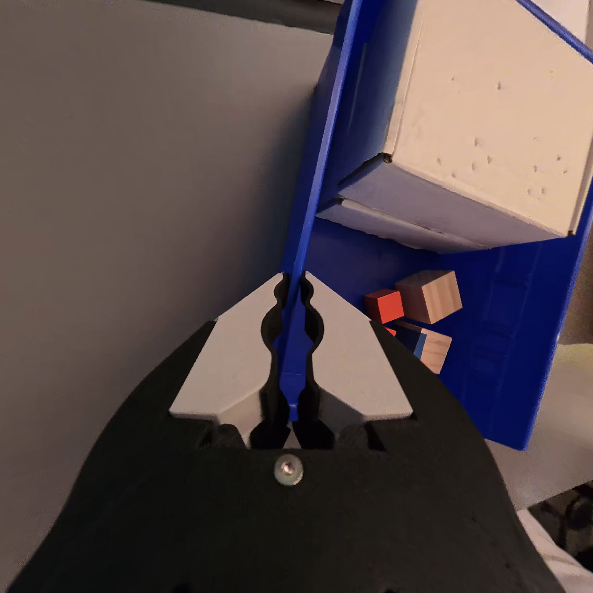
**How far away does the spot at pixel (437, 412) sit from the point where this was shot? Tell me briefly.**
Looks like 2.5 in.

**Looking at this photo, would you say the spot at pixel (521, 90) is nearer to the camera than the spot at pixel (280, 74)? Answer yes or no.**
yes

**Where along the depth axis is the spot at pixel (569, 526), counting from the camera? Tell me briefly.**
That's 63.3 in.

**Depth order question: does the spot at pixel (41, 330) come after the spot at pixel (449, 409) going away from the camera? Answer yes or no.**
yes

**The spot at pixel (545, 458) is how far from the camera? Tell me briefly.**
It's 14.7 in away.

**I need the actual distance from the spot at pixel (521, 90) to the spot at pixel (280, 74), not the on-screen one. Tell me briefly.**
Around 6.7 in, point to point.

